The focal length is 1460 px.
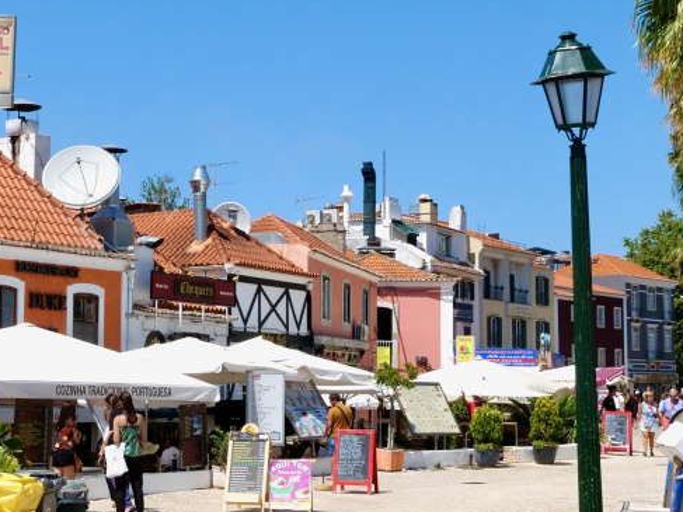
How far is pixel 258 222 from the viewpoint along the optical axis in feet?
177

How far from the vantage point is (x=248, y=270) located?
4385cm

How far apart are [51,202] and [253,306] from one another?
1136 cm

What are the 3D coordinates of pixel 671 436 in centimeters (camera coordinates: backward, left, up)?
(-1354, -285, -160)

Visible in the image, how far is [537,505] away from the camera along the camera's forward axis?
23.1m

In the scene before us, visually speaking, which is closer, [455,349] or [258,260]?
[258,260]

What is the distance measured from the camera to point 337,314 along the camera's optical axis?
5133cm

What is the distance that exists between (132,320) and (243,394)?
334 centimetres

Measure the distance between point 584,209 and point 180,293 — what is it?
28057mm

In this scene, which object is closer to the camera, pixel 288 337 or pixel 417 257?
pixel 288 337

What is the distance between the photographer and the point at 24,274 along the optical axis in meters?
31.2

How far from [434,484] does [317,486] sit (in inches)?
88.6

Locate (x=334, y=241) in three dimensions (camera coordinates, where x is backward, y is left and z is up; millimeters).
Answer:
(-58677, 336, 556)

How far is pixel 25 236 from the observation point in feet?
103

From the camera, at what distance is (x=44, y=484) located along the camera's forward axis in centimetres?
1146

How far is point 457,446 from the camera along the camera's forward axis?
120ft

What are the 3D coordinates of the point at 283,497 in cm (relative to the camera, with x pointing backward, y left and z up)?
(-2101, 83, -345)

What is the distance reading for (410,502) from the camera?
75.5ft

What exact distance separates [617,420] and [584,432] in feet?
103

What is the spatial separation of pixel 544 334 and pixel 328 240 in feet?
68.3
